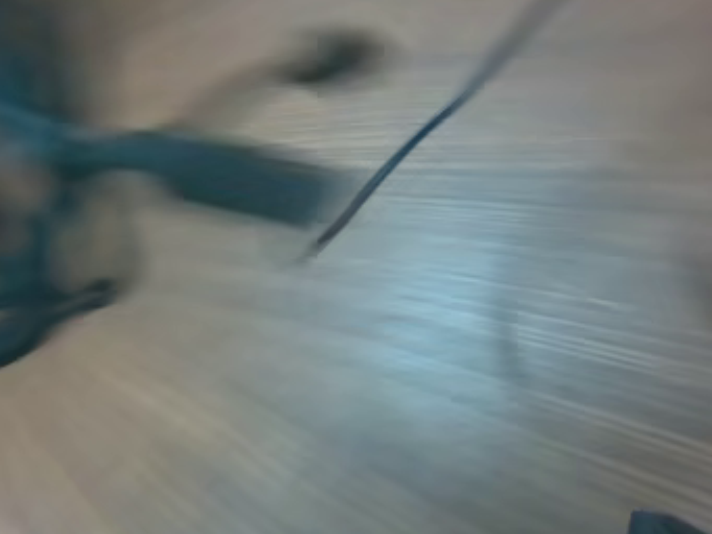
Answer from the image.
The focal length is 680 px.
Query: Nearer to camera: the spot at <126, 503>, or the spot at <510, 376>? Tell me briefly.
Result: Going with the spot at <510, 376>.
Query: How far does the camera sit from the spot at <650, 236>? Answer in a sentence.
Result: That's 21.8 centimeters.
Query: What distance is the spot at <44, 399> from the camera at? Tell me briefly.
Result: About 41.8 centimeters from the camera.
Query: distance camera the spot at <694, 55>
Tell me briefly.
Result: Close to 23.6 centimeters.
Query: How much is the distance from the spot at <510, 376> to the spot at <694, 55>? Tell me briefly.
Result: About 12.4 centimeters.
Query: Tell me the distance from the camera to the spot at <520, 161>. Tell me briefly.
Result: Maybe 26.2 centimeters.
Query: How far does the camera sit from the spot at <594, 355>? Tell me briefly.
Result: 21.2 centimeters or so.
